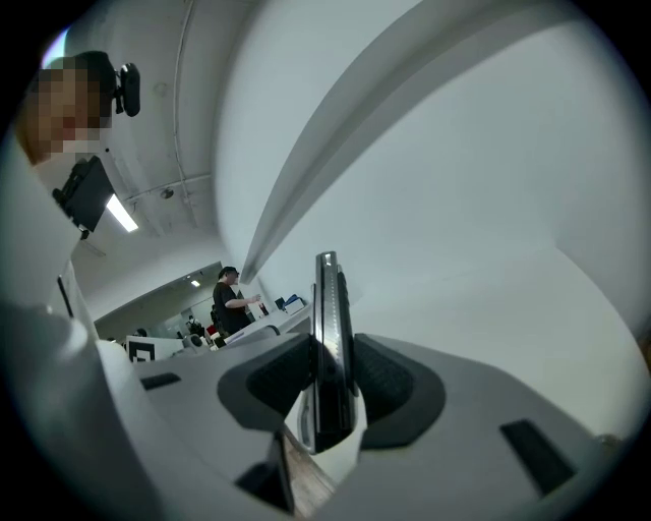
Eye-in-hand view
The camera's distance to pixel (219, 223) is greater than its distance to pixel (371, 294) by 174 cm.
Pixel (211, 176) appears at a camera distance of 191 cm.
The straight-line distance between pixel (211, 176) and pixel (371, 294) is 279 cm.
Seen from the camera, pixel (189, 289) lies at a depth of 500 cm.
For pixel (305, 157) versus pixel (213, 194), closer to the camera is pixel (305, 157).
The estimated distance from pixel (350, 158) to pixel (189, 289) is 748 cm.
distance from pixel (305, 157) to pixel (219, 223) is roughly 267 cm
